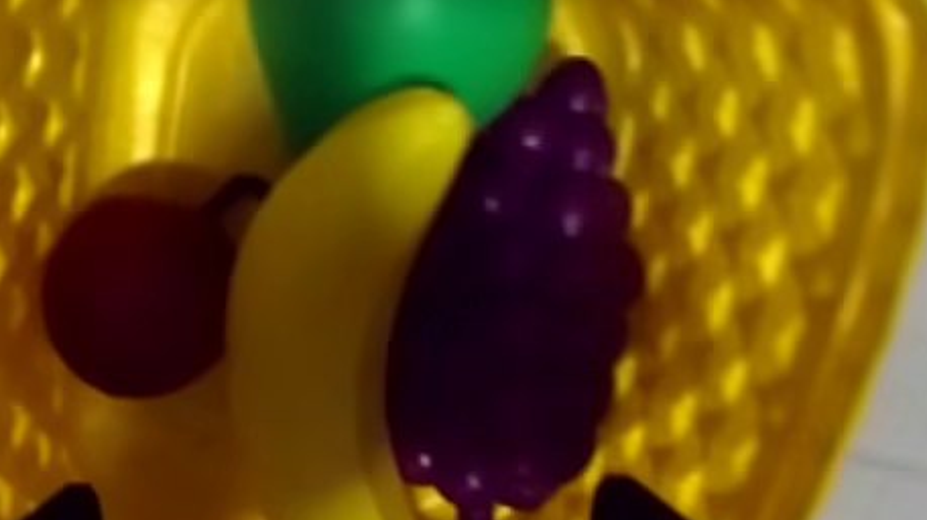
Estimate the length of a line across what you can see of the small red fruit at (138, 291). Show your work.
Real size ~ 4.6 cm
Edge pixels: (110, 395), (164, 197)
Size in the image = sqrt((164 - 110)**2 + (395 - 197)**2) = 205 px
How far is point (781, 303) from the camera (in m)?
0.153
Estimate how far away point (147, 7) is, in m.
0.168
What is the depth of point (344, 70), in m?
0.134
